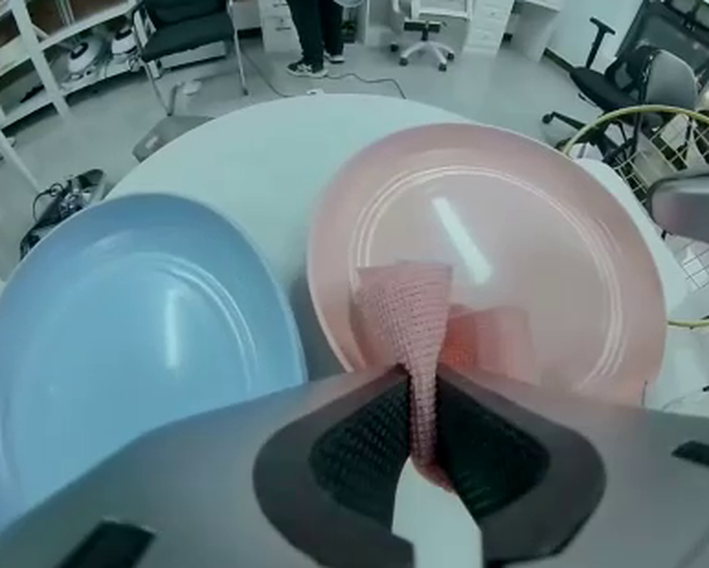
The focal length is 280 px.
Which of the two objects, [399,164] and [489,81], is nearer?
[399,164]

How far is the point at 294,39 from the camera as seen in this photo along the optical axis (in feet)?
5.239

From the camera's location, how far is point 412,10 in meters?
1.161

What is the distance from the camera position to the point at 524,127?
1258 mm

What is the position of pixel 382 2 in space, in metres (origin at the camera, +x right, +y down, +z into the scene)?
(0.099, -2.109, 1.460)

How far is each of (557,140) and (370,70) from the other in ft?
4.275

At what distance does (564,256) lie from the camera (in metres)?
0.183

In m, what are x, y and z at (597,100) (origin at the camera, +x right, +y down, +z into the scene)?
(1.110, -0.830, 0.788)

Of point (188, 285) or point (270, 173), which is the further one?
point (270, 173)

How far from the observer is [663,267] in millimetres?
367

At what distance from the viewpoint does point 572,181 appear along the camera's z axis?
18.1cm

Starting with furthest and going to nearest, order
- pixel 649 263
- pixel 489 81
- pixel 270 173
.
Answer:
pixel 489 81
pixel 270 173
pixel 649 263

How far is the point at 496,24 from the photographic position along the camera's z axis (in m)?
1.453

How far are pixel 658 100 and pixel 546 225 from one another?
952 millimetres

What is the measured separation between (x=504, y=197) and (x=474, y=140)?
0.184 ft

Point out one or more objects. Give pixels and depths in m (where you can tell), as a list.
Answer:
- pink plate (506, 232): 0.202 m
- pink mesh cloth (403, 302)
- light blue plate (122, 342)

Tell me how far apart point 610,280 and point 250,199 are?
299 mm

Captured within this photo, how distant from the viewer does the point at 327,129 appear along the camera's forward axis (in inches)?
10.09
